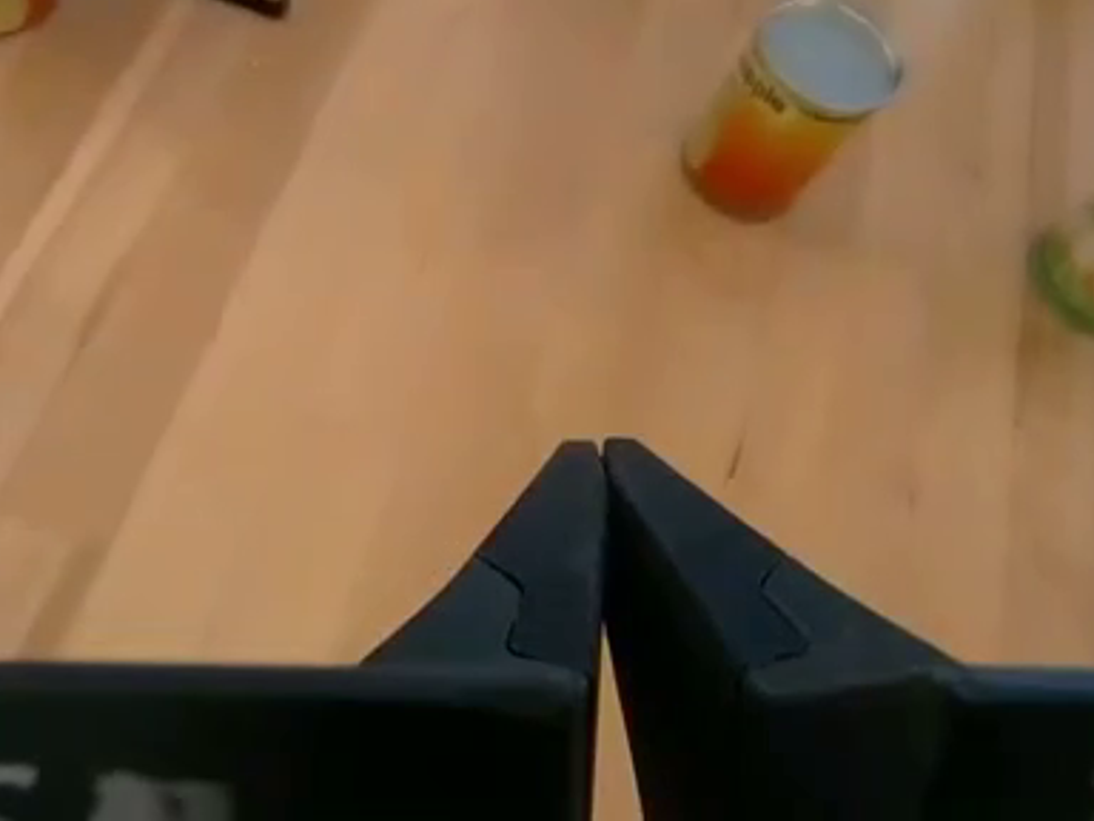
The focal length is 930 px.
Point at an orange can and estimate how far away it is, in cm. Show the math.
Position in the image: (816, 78)
Endpoints: (699, 193), (866, 17)
Size in pixels = √((866 − 699)² + (193 − 17)²) = 243 px
Real size ≈ 11.0 cm
Distance = focal length × real size / size in pixels = 930 × 11.0 / 243 = 42.1 cm
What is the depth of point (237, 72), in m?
0.456
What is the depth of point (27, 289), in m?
0.395
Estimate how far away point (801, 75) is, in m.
0.393
